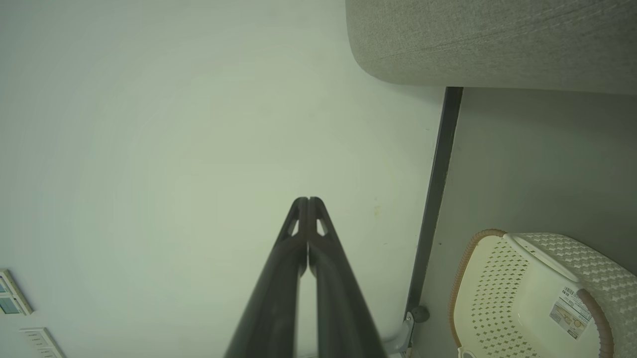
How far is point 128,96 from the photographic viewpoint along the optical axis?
502 mm

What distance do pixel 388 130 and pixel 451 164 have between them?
0.701 ft

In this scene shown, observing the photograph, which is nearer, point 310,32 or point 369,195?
point 310,32

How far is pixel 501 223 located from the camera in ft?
1.79

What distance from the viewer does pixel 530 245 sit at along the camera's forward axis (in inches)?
13.96

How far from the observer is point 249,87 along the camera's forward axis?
0.54 meters

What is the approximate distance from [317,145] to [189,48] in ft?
1.10

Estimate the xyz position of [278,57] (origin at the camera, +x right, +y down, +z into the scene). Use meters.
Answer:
(-0.090, -0.296, 0.522)

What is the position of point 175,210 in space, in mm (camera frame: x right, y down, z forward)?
(-379, 36, 634)

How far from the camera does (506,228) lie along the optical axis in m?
0.53

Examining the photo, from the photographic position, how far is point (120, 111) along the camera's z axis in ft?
1.68

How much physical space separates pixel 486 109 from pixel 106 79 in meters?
0.81

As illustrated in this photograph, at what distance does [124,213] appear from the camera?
2.014 ft

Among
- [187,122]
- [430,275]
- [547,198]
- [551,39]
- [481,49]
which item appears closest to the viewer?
[551,39]

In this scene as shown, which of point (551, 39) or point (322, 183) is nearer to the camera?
point (551, 39)

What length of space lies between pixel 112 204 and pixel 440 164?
0.87m

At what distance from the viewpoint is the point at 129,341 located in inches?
31.81

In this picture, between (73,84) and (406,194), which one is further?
(406,194)

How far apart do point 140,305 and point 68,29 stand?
0.74 metres

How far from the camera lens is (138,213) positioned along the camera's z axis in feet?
2.03

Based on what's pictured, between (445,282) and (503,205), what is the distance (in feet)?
1.11

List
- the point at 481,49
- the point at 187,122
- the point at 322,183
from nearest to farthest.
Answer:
the point at 481,49, the point at 187,122, the point at 322,183

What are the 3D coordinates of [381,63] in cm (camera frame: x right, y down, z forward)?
(9.0, -20.0, 36.9)
